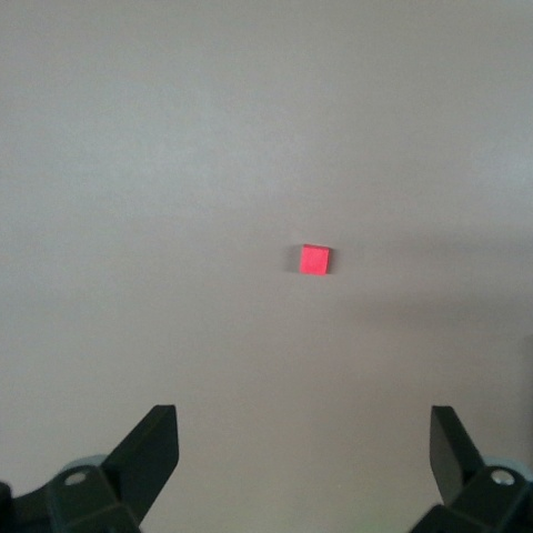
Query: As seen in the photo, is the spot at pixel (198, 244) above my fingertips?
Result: Yes
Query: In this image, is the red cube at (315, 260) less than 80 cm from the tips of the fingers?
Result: Yes
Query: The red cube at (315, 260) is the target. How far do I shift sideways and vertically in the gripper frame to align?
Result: Left by 1.2 cm / up by 4.1 cm
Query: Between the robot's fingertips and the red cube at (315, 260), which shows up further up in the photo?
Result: The red cube at (315, 260)
